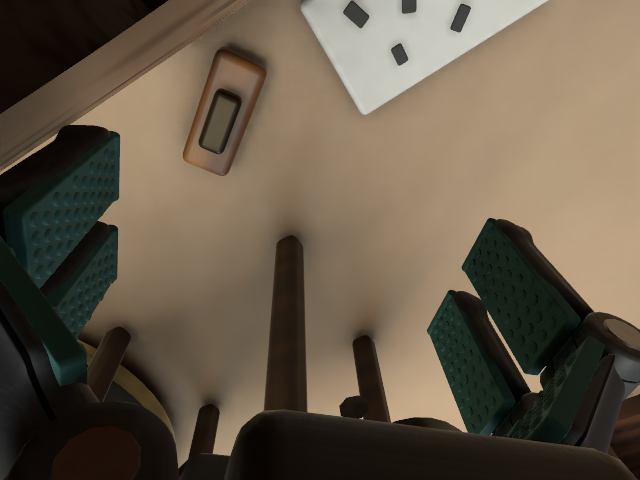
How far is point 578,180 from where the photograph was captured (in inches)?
19.61

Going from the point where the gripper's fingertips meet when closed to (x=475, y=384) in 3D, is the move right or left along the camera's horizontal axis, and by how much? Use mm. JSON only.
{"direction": "right", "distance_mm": 52}

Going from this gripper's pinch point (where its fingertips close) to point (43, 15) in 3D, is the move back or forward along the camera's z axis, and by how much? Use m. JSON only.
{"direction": "forward", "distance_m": 0.092}

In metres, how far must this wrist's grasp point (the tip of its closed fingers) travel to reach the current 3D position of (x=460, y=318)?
0.058

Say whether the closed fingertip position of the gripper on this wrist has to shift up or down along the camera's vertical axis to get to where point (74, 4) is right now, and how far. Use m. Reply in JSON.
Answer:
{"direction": "up", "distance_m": 0.149}

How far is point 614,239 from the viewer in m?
0.546

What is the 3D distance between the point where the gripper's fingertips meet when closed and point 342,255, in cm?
40.6

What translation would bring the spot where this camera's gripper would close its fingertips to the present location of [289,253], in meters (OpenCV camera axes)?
(-0.028, 0.012, 0.342)

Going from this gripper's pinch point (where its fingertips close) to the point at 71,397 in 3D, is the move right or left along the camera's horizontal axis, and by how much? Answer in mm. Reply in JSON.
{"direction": "left", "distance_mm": 26}

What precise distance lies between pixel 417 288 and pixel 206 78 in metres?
0.368

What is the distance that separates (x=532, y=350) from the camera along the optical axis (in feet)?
0.341

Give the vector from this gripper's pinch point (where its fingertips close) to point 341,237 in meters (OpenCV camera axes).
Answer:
(0.034, -0.006, 0.389)

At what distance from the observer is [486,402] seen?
11.8 cm

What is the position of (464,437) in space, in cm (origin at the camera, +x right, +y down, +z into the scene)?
(1.1, 1.4, 3.1)

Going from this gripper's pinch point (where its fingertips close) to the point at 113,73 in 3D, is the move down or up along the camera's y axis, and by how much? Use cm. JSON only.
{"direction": "up", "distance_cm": 1.8}

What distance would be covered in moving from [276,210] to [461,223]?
228mm

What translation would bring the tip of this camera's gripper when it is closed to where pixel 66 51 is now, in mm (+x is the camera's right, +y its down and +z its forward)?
(-132, -106, 95)

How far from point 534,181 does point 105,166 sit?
0.497 m

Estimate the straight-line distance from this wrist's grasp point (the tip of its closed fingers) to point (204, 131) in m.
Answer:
0.301

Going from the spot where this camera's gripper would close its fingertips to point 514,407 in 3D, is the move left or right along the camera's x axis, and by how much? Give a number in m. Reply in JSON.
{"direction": "right", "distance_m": 0.059}
